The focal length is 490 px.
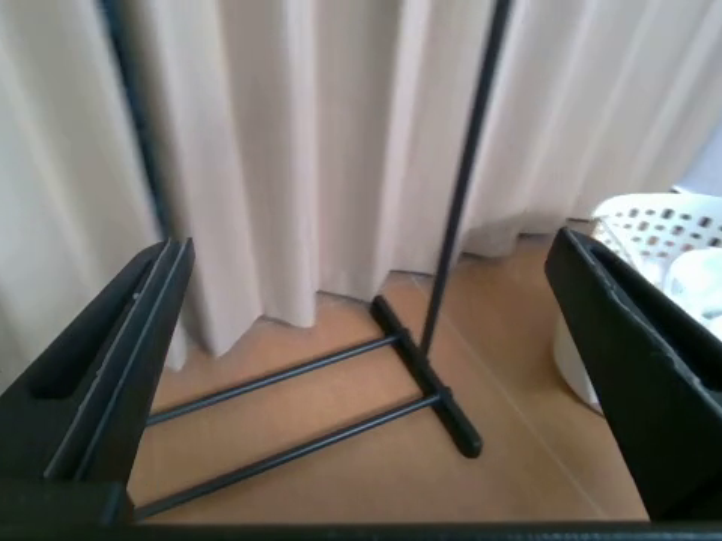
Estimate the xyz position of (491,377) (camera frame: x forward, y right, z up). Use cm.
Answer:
(104.3, 27.0, -22.5)

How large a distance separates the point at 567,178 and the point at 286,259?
73.6 centimetres

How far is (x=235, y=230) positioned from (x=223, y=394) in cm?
32.7

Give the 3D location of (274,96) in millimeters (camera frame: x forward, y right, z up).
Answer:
(720, -129, 258)

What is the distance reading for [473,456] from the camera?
2.972ft

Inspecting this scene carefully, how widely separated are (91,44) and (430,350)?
0.832m

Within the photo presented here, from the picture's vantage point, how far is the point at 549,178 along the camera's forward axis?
47.22 inches

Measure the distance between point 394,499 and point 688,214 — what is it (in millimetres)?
807

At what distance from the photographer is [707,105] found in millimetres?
1258

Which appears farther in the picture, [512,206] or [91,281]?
[512,206]

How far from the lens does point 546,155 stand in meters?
1.123

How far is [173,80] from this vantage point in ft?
2.051

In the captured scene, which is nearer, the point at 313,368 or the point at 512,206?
the point at 313,368

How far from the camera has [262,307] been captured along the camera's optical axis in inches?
41.58

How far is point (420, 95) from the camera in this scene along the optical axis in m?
0.924

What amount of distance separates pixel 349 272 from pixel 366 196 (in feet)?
0.695

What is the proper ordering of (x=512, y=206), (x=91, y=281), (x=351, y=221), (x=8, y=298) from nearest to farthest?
(x=8, y=298) → (x=91, y=281) → (x=351, y=221) → (x=512, y=206)

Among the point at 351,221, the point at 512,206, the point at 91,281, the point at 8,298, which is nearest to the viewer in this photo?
the point at 8,298

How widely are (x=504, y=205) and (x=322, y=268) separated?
17.79 inches

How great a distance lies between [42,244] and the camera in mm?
716

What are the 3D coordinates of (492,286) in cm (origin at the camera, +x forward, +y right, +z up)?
(124.6, 32.6, -3.9)

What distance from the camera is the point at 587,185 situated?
51.31 inches

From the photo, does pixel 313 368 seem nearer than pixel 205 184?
No
